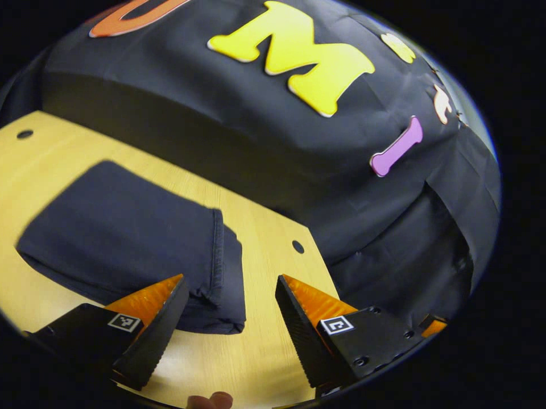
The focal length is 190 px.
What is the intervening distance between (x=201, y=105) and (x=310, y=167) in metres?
0.33

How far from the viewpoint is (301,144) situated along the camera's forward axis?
42.9cm

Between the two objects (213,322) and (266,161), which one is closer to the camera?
(213,322)

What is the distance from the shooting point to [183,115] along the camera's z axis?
12.17 inches

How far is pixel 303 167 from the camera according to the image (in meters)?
0.49

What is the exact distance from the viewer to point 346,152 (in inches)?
18.76

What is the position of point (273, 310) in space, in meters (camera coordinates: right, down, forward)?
(0.012, 0.236, 0.303)

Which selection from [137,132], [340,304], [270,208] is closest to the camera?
[340,304]

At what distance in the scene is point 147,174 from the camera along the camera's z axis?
33.2 centimetres

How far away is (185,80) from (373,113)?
487 mm

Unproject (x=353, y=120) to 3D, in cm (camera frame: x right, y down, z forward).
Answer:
(22.9, -25.2, 41.1)

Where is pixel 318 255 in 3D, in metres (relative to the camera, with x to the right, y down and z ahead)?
(0.170, 0.205, 0.624)

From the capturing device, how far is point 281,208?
604 mm

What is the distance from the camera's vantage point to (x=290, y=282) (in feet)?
0.42

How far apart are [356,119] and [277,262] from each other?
47.8 centimetres

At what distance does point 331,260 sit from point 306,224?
0.42 meters

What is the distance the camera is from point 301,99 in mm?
350

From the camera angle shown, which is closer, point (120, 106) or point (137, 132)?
point (120, 106)

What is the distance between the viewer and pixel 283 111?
0.36 metres

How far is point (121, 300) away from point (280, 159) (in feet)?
1.47

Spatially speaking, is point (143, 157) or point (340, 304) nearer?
point (340, 304)

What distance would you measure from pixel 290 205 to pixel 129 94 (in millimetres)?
579

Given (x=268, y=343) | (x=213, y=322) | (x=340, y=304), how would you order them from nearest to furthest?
(x=340, y=304), (x=213, y=322), (x=268, y=343)
